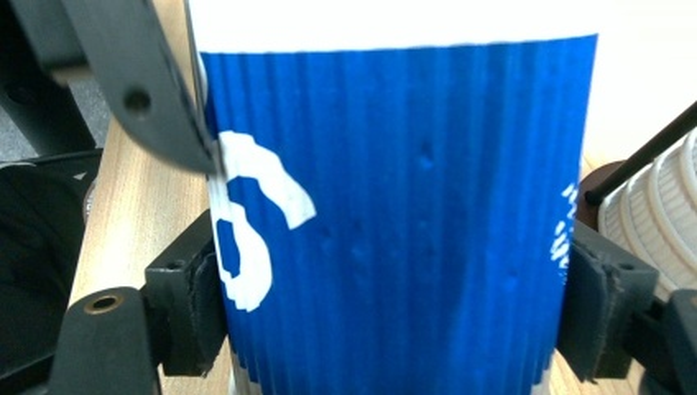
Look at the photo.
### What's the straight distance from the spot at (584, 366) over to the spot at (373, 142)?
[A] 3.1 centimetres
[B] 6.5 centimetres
B

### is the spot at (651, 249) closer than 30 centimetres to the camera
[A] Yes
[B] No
A

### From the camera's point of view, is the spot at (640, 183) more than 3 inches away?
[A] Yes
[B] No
A

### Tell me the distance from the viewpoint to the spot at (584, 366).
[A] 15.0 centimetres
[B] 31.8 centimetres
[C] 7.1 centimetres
C

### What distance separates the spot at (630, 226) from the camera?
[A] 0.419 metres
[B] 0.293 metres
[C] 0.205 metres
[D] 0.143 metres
D

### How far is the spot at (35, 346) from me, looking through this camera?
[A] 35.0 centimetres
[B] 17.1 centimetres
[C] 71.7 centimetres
B

